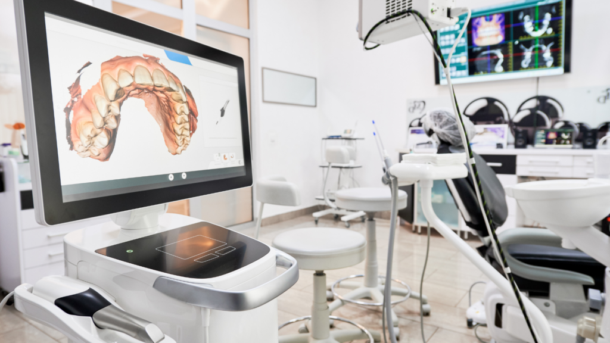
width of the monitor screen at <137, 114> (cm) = 39.9
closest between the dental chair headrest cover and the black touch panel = black touch panel
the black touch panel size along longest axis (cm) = 33.7
